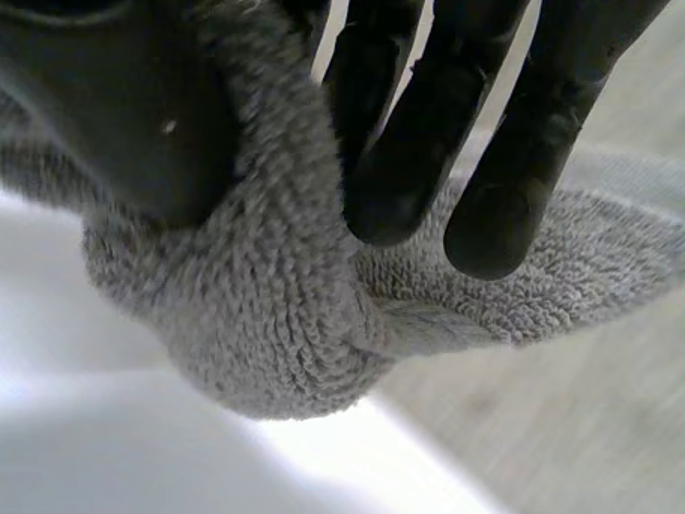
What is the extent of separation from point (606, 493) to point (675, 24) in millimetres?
431

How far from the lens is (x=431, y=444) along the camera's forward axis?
0.622 meters

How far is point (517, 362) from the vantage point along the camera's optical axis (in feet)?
1.947

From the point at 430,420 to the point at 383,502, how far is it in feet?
0.474

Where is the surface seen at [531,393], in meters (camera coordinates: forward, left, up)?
(0.585, -0.183, -0.133)

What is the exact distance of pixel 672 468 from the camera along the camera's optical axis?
528mm

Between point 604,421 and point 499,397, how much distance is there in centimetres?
9.6

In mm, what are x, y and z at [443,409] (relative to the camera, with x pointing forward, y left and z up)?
(624, -105, -160)

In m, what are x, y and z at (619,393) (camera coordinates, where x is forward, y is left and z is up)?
(0.551, -0.252, -0.124)

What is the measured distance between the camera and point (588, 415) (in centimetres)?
56.1

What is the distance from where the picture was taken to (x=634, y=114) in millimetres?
564

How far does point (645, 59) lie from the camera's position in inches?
22.20

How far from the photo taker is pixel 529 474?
580 millimetres

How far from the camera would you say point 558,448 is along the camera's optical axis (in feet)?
1.873

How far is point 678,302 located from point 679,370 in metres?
0.059

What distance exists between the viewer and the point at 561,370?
1.887 feet
